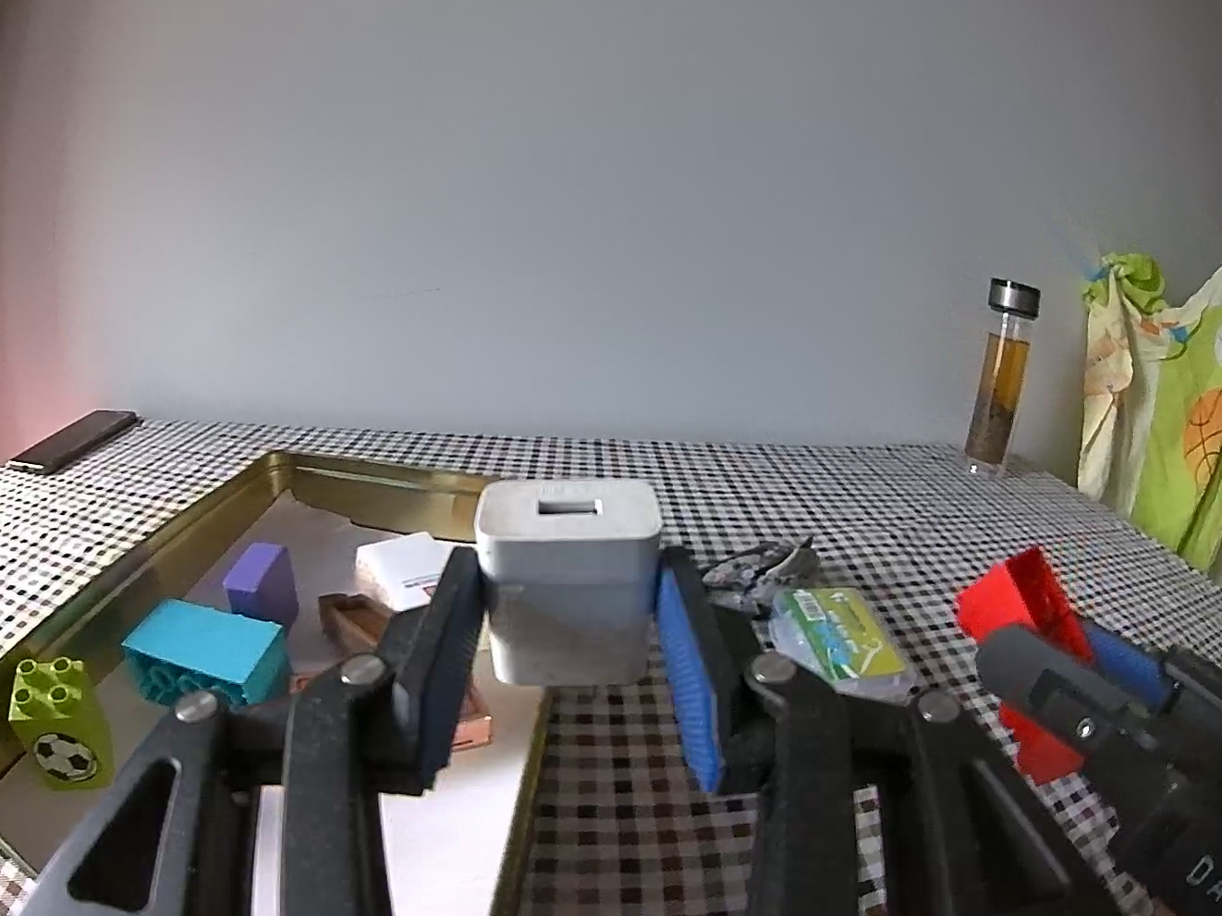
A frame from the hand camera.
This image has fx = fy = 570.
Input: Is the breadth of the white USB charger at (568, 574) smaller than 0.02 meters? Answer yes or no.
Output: No.
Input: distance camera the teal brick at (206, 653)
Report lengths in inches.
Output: Its depth is about 6.6 inches.
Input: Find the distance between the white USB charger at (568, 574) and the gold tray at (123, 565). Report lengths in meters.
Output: Somewhere around 0.218 meters.
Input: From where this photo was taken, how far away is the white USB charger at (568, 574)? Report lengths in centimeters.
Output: About 10.8 centimeters from the camera.
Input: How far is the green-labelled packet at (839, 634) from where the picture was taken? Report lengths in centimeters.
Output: Estimated at 22.8 centimeters.
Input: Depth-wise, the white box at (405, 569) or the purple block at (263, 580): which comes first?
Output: The purple block, by the look of it.
